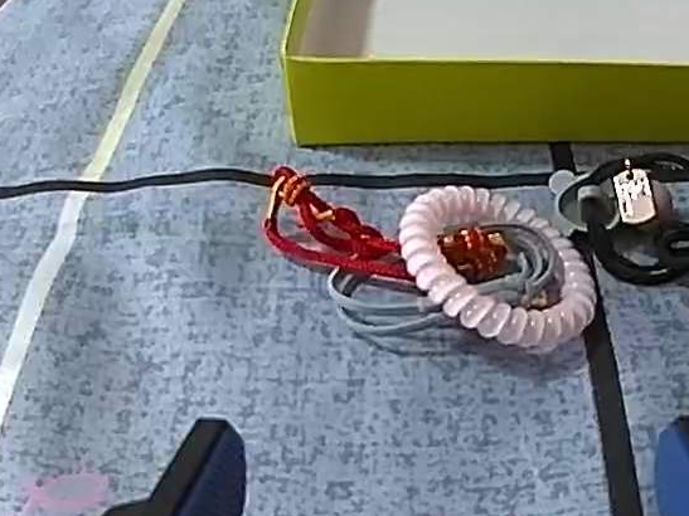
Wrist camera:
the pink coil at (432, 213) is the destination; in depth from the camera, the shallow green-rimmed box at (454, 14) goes closer
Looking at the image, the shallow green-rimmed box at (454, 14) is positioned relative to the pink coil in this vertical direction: up.
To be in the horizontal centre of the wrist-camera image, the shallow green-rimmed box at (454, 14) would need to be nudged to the left.
